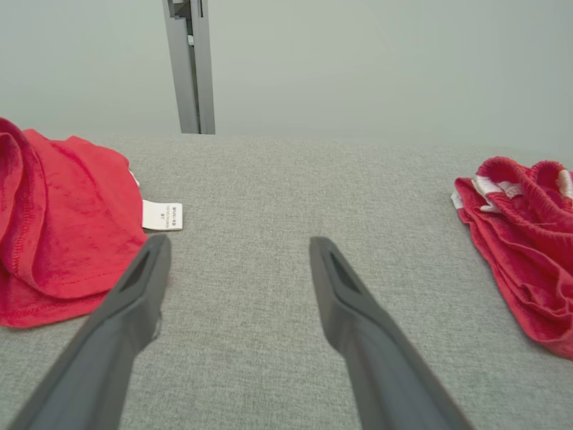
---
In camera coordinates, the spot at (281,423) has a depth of 0.166 metres.
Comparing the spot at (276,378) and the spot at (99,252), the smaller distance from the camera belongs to the spot at (276,378).
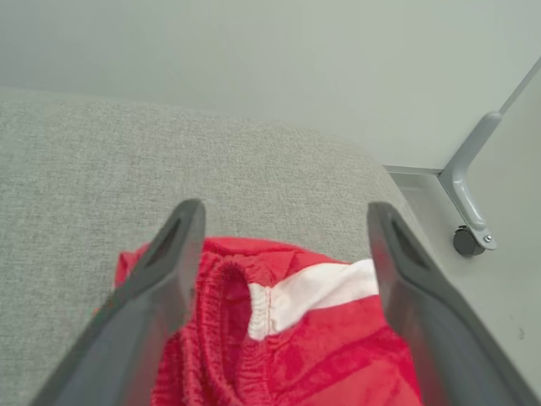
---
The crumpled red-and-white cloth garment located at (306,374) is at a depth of 0.183 metres.
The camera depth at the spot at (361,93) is 0.697 metres.
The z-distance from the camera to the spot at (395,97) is 0.718 metres.
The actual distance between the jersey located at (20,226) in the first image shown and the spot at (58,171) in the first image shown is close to 0.050 metres.
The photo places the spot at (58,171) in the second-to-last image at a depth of 0.229 metres.
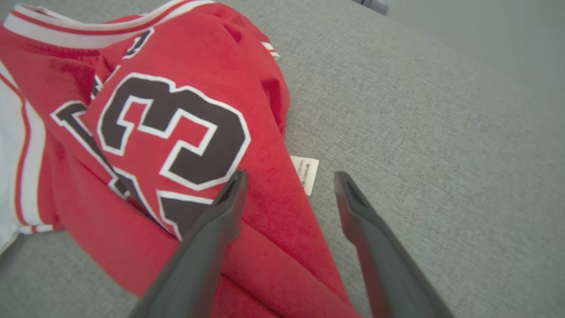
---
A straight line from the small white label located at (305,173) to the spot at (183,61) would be 0.098 metres long.
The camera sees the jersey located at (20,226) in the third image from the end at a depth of 0.198 metres.
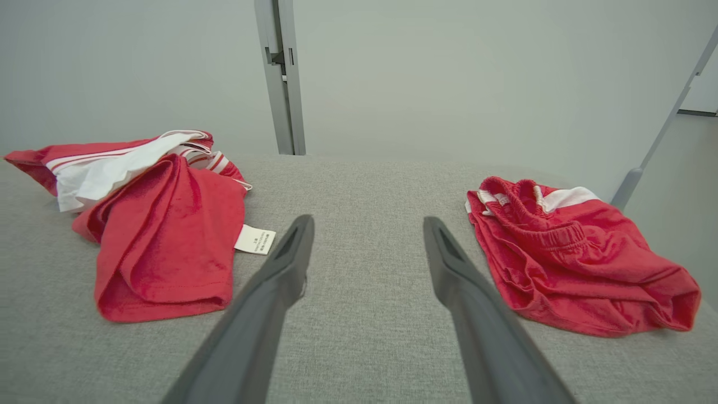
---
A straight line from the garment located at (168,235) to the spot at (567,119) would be 0.871 metres long.
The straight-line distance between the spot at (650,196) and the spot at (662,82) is 0.354 metres.
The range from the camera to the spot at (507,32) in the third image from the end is 0.658 metres.
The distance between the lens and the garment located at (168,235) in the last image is 0.232 metres.
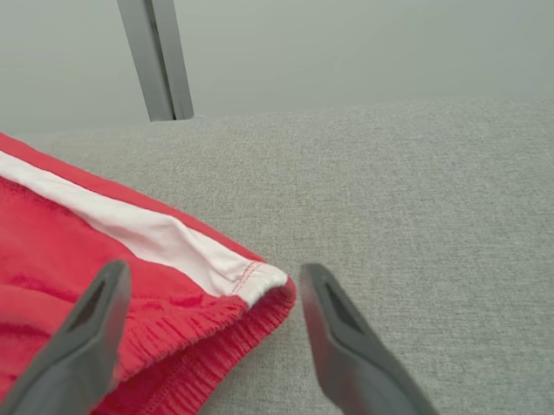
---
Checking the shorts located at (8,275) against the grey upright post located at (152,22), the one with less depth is the shorts.
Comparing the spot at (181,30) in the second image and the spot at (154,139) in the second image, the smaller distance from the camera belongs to the spot at (154,139) in the second image.
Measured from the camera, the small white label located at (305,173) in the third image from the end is 0.149 metres away.
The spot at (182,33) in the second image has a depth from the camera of 0.559 metres.
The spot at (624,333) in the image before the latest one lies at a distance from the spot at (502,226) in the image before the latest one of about 0.118 metres.
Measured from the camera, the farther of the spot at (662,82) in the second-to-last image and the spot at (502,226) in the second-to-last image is the spot at (662,82) in the second-to-last image.
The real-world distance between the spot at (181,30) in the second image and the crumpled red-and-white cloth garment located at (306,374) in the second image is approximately 0.504 metres.
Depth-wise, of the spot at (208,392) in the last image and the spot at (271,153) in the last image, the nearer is the spot at (208,392) in the last image.
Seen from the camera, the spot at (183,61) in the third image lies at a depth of 0.111 metres.
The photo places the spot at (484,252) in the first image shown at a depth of 0.269 metres.
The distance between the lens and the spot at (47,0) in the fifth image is 0.595 metres.
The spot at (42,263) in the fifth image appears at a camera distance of 0.210 metres.
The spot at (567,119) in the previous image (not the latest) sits 0.694 metres from the camera.
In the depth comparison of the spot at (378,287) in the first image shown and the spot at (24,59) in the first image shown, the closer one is the spot at (378,287) in the first image shown.
